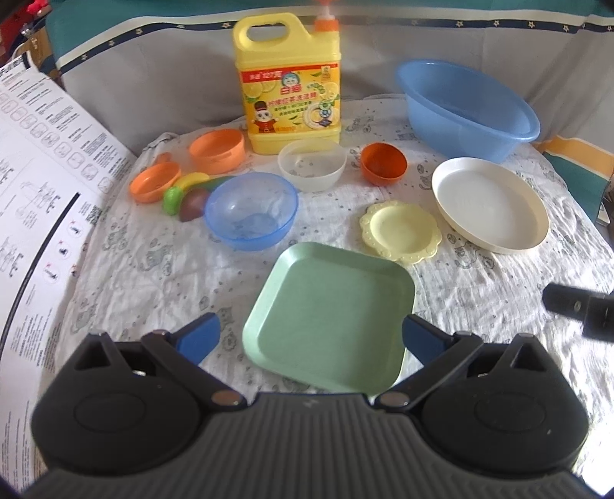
Query: the camera and the spot at (258, 319) less than 50 cm apart?
Result: yes
Query: Tell me how far into the scene the spot at (348, 293) sits, measured from the camera. Report lengths in centimetres. Reply in plain English.
Result: Approximately 27.6 cm.
Query: Camera distance of the spot at (124, 88), in centimetres? Reply in plain English.
Result: Maybe 45.7 cm.
Query: Let me check the distance from the spot at (428, 314) to the spot at (515, 255). Report lengths in centimetres. Reply in plain English.
Result: It comes to 15.7 cm.
Query: The spot at (116, 54) is how far from the camera, in centimetres? Reply in plain English.
Result: About 39.7 cm.
Query: Give the 3D distance separating the spot at (258, 319) and the spot at (124, 88). Report lengths in centimetres. Reply in plain English.
Result: Best guess: 58.3 cm.
Query: How much distance separates the camera from the spot at (428, 314), in centimetres? Reply in plain English.
Result: Somewhere near 25.6 cm.
